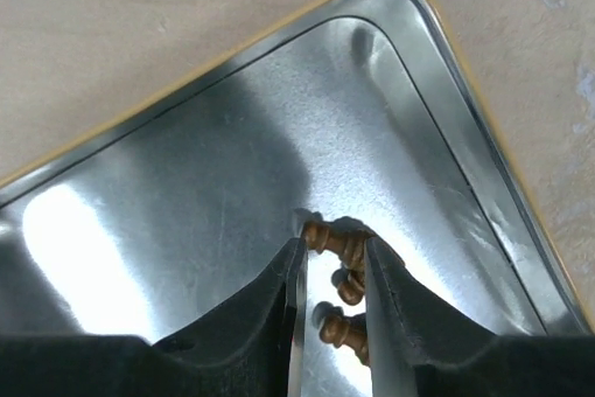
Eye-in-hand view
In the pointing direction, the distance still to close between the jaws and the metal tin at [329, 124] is 63 mm.
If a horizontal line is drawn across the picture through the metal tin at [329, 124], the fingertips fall below it.
